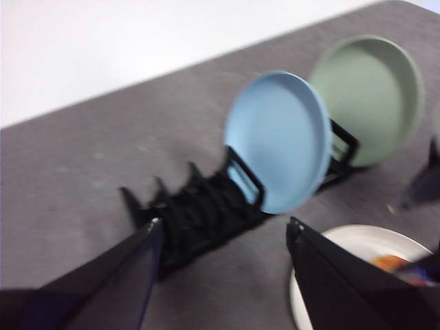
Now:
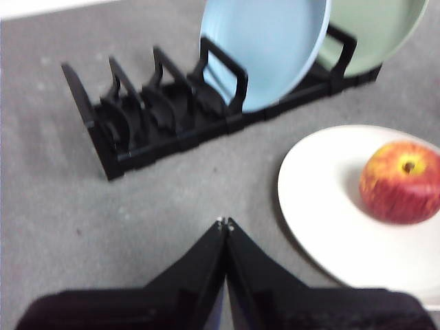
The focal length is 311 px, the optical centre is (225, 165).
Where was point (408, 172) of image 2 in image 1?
hidden
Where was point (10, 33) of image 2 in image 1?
[66, 124]
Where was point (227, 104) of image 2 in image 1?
[250, 203]
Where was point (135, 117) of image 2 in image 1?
[175, 220]
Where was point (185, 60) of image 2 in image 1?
[213, 149]
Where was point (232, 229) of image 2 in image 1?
on the gripper
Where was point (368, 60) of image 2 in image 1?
[370, 157]
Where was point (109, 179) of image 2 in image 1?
[159, 279]
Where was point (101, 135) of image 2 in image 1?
hidden
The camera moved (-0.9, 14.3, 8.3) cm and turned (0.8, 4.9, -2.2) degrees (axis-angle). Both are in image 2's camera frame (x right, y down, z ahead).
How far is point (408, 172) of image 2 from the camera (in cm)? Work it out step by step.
Match in image 1: hidden, so can't triangulate
Estimated depth ~ 26.6 cm
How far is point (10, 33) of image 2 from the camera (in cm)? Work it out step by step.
Match in image 1: (66, 124)
Lens distortion: small
Without the rotation = (66, 124) rotated by (-0.8, -4.9, 2.2) degrees = (33, 120)
Shift in y = 120 - 33 = 87 px
Pixels from centre = 120 - 165 = -45 px
Depth = (focal length * move down - pixels from centre * move ahead) / shift = (311 * 14.3 - (-45) * 8.3) / 87 = (4447.3 - (-373.5)) / 87 = 4820.8 / 87 = 55.4 cm
